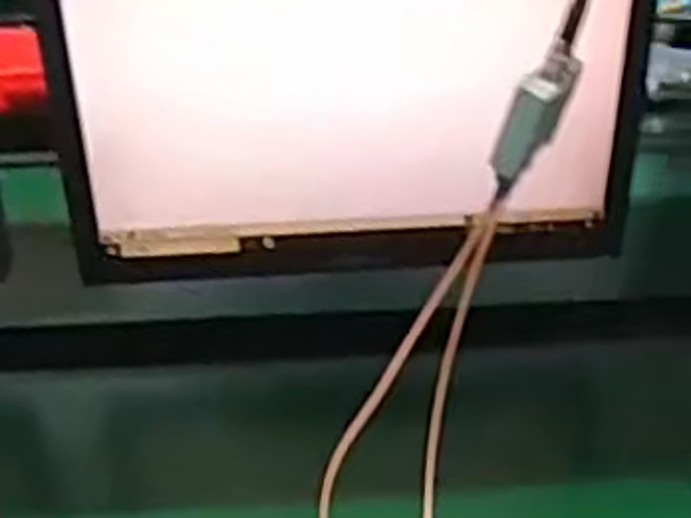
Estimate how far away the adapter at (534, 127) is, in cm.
42.7
